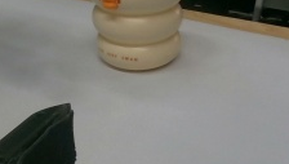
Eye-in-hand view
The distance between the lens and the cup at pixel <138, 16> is 288 millimeters.
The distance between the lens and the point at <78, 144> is 231 millimeters.
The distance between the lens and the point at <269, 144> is 222 millimeters.
